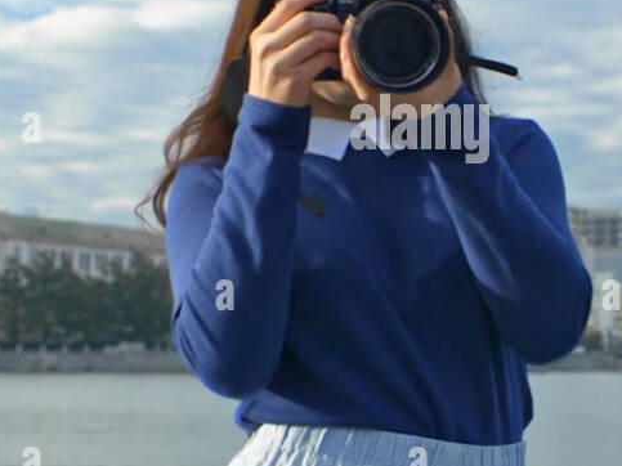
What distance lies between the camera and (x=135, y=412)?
4543cm

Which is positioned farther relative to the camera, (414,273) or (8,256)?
(8,256)

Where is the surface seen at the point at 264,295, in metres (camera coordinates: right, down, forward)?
(-0.04, 0.06, 1.40)

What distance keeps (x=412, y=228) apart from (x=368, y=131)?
12 cm

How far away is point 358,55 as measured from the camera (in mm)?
1444

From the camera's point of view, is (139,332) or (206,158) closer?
(206,158)

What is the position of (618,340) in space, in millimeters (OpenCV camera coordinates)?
(15534, 5441, 78226)

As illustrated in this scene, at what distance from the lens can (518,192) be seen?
4.65 ft

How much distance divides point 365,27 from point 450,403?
0.36 m

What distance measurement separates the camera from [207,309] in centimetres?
143

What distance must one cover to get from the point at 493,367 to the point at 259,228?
27 centimetres

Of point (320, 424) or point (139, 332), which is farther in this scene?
point (139, 332)

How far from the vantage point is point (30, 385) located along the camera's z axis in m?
63.5

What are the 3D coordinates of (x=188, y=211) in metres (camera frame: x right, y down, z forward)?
(-0.12, -0.02, 1.59)

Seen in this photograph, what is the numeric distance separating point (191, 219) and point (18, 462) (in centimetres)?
2755

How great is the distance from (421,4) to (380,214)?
203mm

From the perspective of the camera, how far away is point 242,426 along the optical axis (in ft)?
4.92

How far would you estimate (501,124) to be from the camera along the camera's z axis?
159 cm

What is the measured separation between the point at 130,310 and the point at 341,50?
69962 millimetres

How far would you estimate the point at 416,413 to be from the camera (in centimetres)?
143

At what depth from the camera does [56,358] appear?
7312 centimetres
